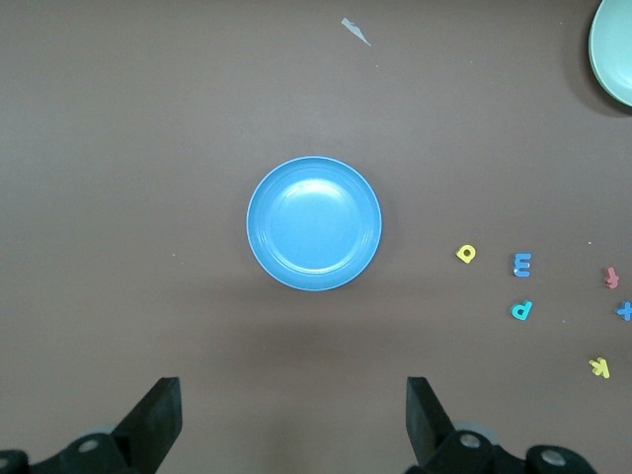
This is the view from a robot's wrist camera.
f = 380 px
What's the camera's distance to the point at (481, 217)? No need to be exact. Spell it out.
Fifty-eight centimetres
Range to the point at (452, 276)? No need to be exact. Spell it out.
Fifty-nine centimetres
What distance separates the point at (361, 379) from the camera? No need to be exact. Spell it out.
Sixty-one centimetres
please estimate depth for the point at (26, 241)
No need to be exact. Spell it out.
Fifty-nine centimetres
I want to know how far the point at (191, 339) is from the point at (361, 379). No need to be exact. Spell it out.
Twenty-eight centimetres
